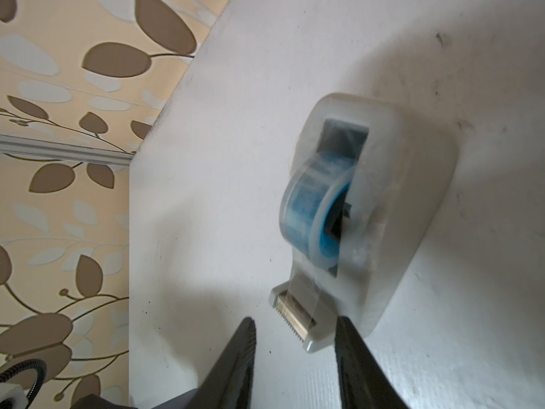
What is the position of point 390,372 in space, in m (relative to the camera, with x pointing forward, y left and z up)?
(0.120, -0.065, -0.086)

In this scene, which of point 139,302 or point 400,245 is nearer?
point 400,245

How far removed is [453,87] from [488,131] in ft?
0.083

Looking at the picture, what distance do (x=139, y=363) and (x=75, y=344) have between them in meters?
0.237

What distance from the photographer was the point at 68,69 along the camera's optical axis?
1.402 ft

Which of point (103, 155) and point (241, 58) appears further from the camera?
point (103, 155)

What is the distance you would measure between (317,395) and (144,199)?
0.549 m

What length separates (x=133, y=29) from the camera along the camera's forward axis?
0.354 meters

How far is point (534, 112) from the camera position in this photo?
7.7 cm

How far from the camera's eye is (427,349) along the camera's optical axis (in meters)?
0.107

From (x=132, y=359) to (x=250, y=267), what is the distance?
0.619 meters

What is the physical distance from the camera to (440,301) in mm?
102

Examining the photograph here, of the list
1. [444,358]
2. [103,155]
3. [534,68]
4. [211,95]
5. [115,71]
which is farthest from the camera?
[103,155]

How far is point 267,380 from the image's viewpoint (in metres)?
0.204

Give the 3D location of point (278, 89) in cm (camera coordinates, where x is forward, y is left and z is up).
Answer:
(20.0, -0.6, 9.6)

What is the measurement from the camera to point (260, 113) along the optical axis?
219mm

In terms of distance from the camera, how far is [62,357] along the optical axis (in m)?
0.656
